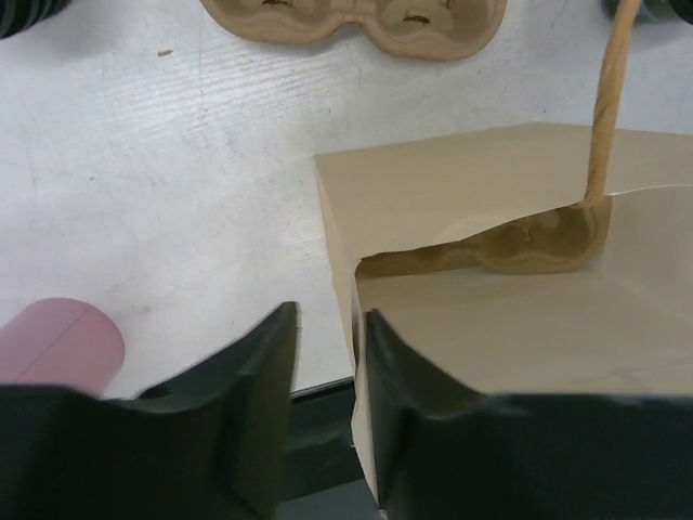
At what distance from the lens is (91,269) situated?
0.392 metres

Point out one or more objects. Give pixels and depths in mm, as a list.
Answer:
- pink cup (54, 341): 351 mm

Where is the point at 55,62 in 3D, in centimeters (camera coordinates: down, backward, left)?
(-15.8, -32.9, 22.6)

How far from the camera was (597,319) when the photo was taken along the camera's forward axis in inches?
10.61

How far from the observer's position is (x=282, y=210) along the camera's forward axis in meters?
0.390

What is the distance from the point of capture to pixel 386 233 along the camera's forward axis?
14.5cm

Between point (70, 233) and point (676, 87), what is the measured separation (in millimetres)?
562

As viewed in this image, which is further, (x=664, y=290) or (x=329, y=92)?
(x=329, y=92)

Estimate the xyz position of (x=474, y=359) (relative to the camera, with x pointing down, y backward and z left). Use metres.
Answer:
(0.054, -0.242, -0.074)

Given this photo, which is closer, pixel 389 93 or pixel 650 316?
pixel 650 316

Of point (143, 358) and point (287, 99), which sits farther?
point (143, 358)

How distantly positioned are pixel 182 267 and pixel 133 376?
0.448 feet

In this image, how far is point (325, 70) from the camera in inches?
13.81

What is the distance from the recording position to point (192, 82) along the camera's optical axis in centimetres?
34.4

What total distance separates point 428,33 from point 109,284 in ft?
1.146

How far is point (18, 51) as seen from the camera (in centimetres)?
32.4

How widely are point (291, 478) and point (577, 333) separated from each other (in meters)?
0.393

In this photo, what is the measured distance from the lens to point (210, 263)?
402mm
